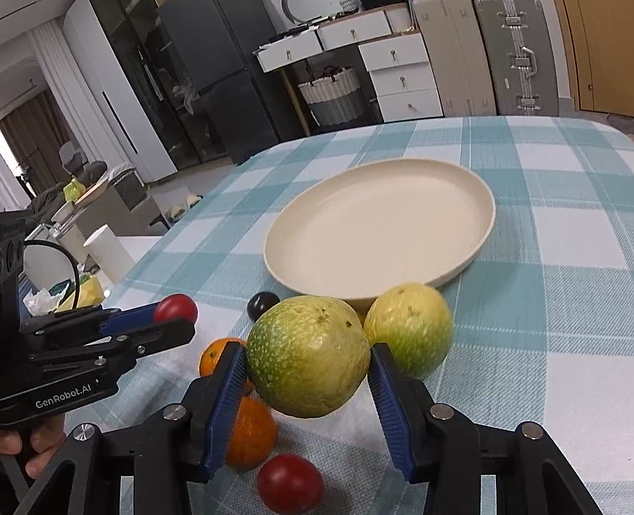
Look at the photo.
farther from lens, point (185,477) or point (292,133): point (292,133)
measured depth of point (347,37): 155.4 cm
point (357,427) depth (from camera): 16.1 cm
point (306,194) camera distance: 35.2 cm
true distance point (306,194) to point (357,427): 25.6 cm
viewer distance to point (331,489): 13.6 cm
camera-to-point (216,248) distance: 39.4 cm
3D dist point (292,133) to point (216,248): 206.1 cm
